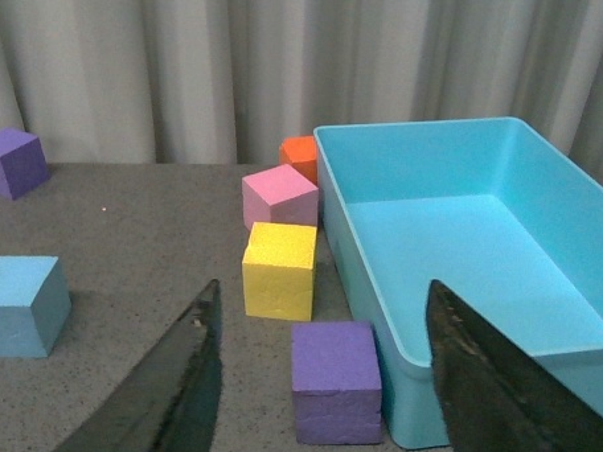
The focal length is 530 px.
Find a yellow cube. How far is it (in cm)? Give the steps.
Pixel: (279, 258)
Endpoints: (274, 317), (282, 224)
Size in pixels = √((282 − 274)² + (317 − 224)²) = 93 px
Real size ≈ 8.2 cm
Distance = focal length × real size / size in pixels = 530 × 8.2 / 93 = 46.7 cm
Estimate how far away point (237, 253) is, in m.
0.55
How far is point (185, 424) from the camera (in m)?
0.07
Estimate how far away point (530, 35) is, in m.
0.63
